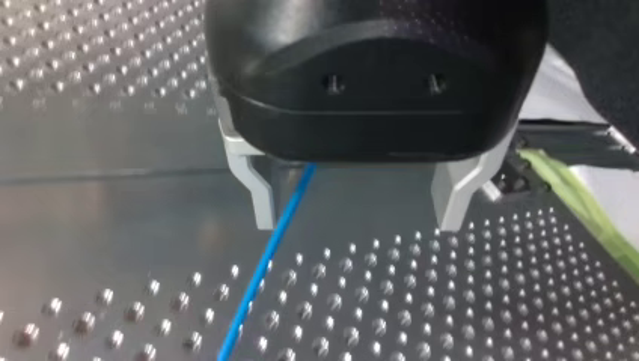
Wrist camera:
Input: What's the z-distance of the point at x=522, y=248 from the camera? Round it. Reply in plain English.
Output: Close to 14 in.
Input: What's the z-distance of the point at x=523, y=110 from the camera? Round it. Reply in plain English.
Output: Close to 22 in.
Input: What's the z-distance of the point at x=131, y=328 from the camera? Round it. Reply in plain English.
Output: Close to 8 in.
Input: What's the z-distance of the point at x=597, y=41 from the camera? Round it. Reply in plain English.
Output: Close to 30 in.
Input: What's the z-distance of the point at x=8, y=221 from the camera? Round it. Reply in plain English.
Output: Close to 8 in.
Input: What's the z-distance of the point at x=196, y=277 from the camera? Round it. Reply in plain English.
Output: Close to 9 in.
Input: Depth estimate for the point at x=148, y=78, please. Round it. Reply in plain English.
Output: The depth is 12 in.
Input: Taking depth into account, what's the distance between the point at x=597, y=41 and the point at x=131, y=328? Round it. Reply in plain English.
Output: 34 in or so.
